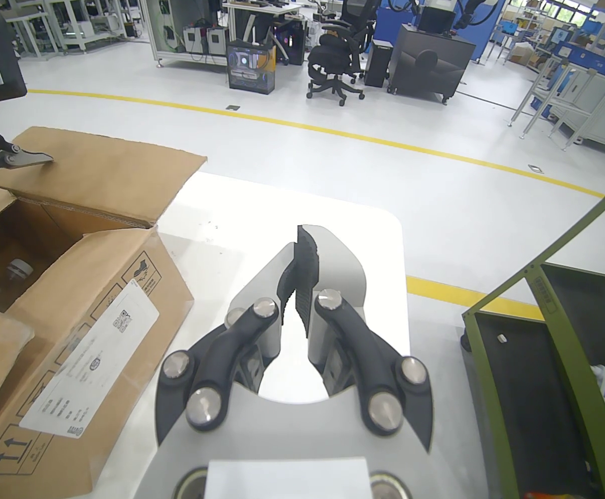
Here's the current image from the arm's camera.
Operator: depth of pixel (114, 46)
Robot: 3.38 m
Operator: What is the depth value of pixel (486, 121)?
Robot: 2.67 m
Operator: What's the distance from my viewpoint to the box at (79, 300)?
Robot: 0.19 m
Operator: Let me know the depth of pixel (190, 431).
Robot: 0.06 m
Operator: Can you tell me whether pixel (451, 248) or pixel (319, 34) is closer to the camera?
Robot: pixel (451, 248)
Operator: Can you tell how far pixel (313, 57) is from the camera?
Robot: 2.38 m
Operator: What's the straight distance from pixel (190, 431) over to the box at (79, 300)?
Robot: 0.21 m
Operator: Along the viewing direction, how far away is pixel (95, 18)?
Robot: 3.22 m
